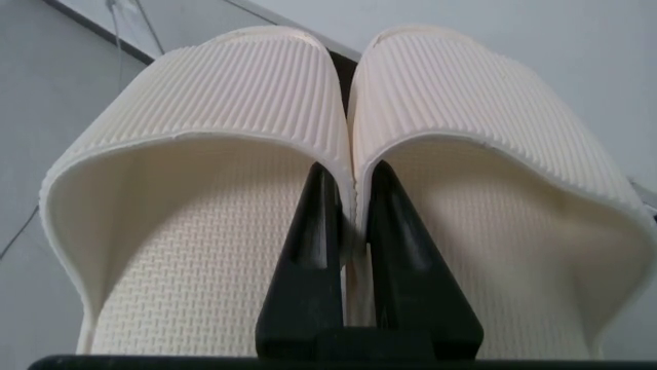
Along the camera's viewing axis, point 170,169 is 19.2 cm out.
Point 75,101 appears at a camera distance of 137.4 cm.
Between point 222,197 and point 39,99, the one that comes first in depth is point 222,197.
